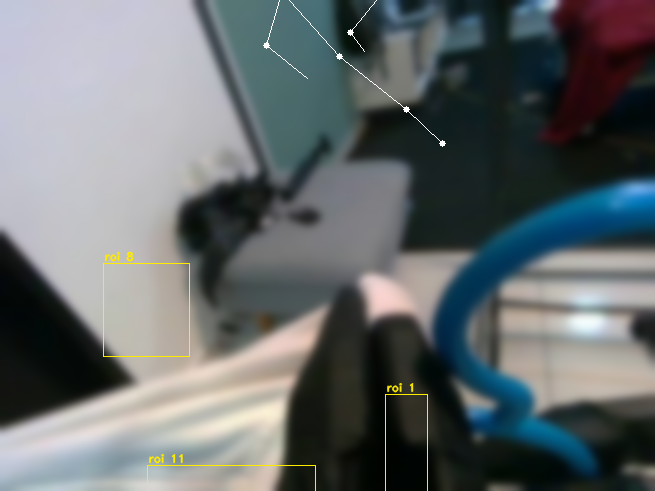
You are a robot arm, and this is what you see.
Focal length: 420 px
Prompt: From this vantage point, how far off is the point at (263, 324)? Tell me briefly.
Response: It's 49.7 inches away.

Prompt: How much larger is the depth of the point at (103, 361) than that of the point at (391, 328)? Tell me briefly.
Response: It's 31.7 inches deeper.

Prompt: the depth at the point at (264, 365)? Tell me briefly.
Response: I'd say 4.1 inches.

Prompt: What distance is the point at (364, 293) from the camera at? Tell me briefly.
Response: 3.9 inches from the camera.

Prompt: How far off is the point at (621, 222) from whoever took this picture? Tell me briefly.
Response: It's roughly 2.7 inches from the lens.

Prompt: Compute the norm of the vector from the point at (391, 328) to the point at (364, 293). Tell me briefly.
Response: I get 1.0 inches.

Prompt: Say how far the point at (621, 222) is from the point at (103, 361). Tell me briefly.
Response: About 39.6 inches apart.

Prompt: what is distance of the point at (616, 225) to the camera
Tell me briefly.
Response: About 2.7 inches from the camera.

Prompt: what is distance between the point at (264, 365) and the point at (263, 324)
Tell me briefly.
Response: About 47.1 inches, straight-line.

